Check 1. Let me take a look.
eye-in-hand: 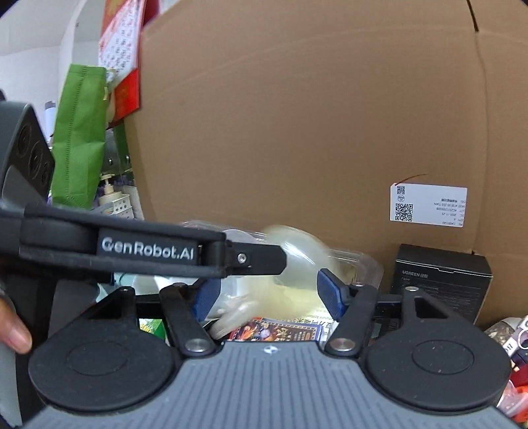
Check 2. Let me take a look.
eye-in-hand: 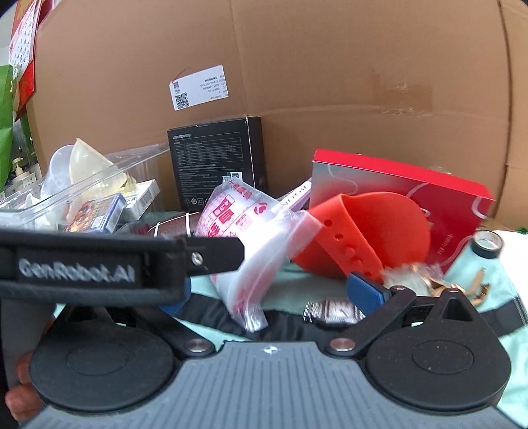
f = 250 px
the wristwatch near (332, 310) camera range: 17.7 centimeters
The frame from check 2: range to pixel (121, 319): 7.1 centimeters
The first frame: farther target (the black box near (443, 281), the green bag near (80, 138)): the green bag
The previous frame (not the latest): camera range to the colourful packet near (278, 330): 22.5 centimeters
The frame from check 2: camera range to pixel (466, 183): 13.4 centimeters
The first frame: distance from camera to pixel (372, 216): 25.1 centimeters
